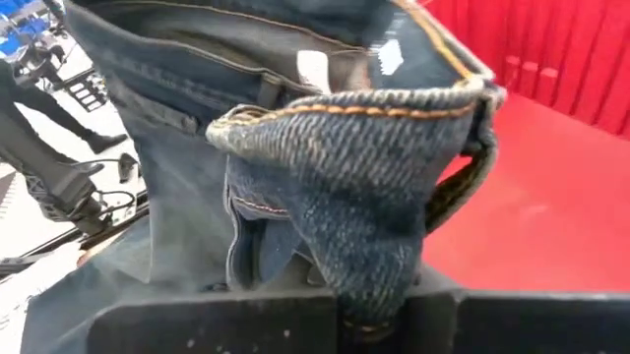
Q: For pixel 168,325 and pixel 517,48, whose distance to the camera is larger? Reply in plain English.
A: Pixel 517,48 sits farther back.
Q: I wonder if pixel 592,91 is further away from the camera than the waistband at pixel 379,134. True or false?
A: true
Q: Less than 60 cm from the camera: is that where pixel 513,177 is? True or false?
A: true
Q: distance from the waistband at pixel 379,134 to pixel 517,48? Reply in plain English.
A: They're about 56.7 cm apart.
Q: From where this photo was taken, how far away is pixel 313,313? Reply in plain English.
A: Estimated at 3.5 cm.
